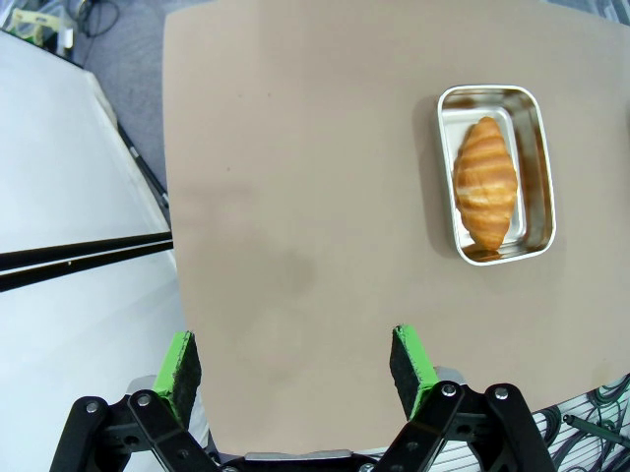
What's the depth to the spot at pixel (332, 262)?
Options: 402 mm | 116 mm | 750 mm | 216 mm
402 mm
camera to the spot at pixel (254, 125) distance pls
Options: 84 mm | 389 mm | 181 mm
389 mm
What's farther from the viewpoint: the spot at pixel (206, 76) or the spot at pixel (105, 29)?
Options: the spot at pixel (105, 29) | the spot at pixel (206, 76)
the spot at pixel (105, 29)
Distance from the spot at pixel (332, 262) to the spot at pixel (544, 337)?
Options: 313 mm | 65 mm | 30 mm | 143 mm
313 mm
What distance separates the spot at pixel (544, 337) from the camera?
Options: 403 mm | 771 mm
403 mm
